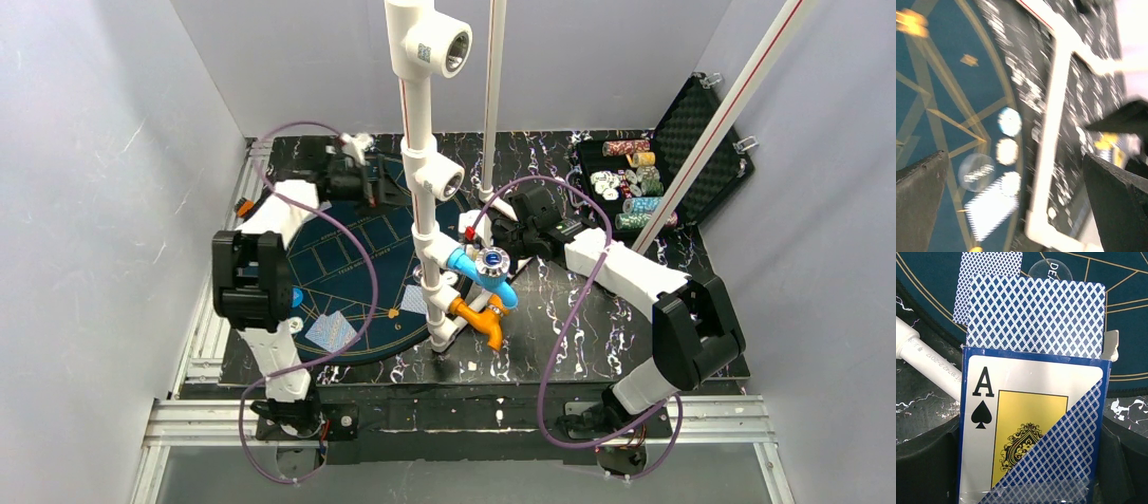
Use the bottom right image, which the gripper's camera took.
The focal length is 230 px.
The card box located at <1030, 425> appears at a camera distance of 10.2 cm.
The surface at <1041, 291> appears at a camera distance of 10.3 cm.
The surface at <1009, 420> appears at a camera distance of 10.1 cm.
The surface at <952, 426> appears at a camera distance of 10.0 cm.
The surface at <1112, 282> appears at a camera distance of 25.1 cm.
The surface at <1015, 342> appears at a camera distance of 10.1 cm.
